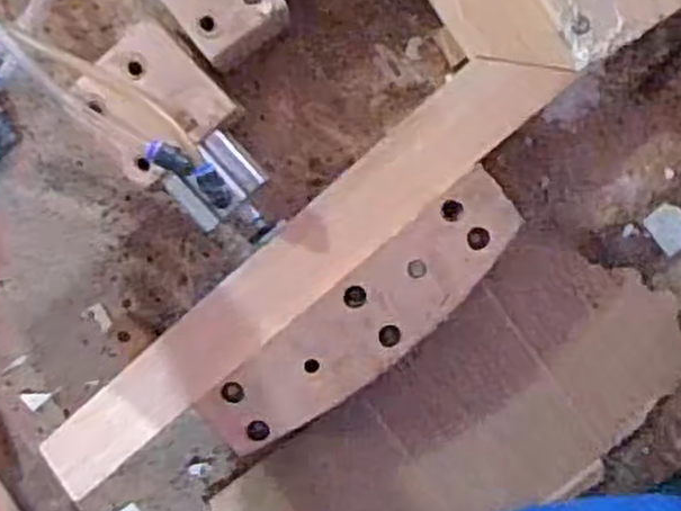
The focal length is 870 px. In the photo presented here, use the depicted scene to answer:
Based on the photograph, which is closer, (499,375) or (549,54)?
(549,54)

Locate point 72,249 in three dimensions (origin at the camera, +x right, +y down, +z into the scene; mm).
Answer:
(-194, -4, 634)

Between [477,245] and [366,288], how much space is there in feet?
0.26

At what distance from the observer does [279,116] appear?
0.62m

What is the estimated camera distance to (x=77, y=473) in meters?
0.60

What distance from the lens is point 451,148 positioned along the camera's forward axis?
1.885ft

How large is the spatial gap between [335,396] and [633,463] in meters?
0.24

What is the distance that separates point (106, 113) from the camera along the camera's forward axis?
0.56 meters

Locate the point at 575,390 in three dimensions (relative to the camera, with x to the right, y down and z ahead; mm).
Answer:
(177, 101, 649)

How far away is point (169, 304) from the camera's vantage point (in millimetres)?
635

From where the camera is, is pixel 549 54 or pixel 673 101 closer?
pixel 549 54

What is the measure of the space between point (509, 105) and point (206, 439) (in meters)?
0.33

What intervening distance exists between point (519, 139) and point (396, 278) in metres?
0.15

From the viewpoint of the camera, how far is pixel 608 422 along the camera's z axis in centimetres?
64.8

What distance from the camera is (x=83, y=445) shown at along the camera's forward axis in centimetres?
59.7

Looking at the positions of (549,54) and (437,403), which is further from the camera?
(437,403)

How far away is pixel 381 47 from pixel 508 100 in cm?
10.5

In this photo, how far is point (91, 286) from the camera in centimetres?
63.7

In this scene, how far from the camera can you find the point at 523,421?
0.65 metres

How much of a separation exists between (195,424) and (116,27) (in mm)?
292

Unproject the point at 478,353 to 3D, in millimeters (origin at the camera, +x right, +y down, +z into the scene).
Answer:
(104, 74, 649)
